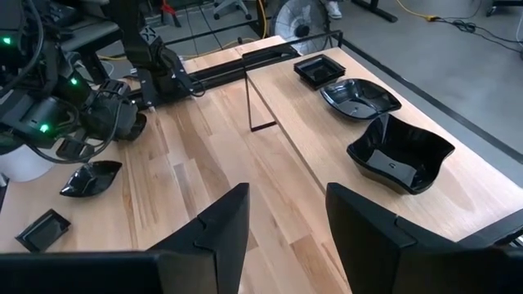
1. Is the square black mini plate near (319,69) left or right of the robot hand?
Right!
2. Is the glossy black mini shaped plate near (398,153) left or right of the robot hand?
Right!
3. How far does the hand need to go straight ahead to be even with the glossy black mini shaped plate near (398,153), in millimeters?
About 203 millimeters along the axis.
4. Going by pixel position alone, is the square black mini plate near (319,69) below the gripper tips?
No.
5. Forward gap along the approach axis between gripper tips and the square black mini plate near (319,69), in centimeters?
36.6 centimeters in the pointing direction.
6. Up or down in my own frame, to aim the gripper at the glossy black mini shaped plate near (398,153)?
It's down in the gripper's frame.
